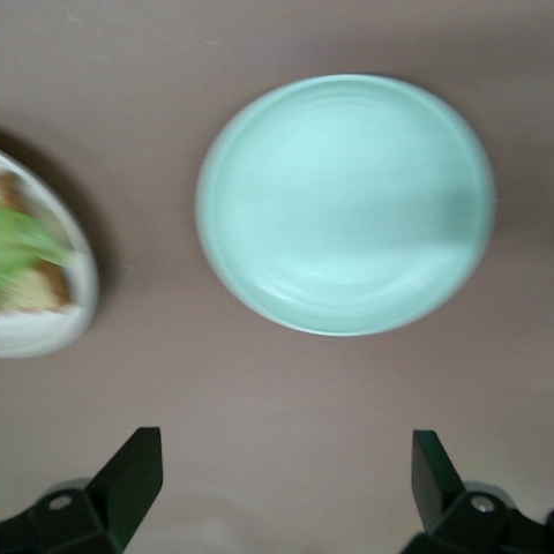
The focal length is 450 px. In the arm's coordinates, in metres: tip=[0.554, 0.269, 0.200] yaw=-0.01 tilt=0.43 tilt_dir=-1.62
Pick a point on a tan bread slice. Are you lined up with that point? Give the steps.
Tan bread slice: pixel (39, 289)
Going straight down, the gripper lands at: (307, 219)
Offset right in the picture ≈ -0.213 m
Offset up in the picture ≈ -0.051 m
Picture right, in the arm's axes = (cos(yaw), sin(yaw)) = (cos(-0.01), sin(-0.01)) = (1.000, -0.010)
Picture up, in the arm's axes = (-sin(yaw), cos(yaw)) = (0.010, 1.000)
Move = offset right * picture right + offset up * picture up = -0.213 * (1.000, -0.010) + (-0.051) * (0.010, 1.000) = (-0.214, -0.049) m
Goal = tip + move = (0.554, 0.269) + (-0.214, -0.049) = (0.340, 0.220) m
Distance to move = sqrt((-0.214)^2 + (-0.049)^2) = 0.220 m
Lined up (within 0.02 m)? 0.220 >= 0.02, so no
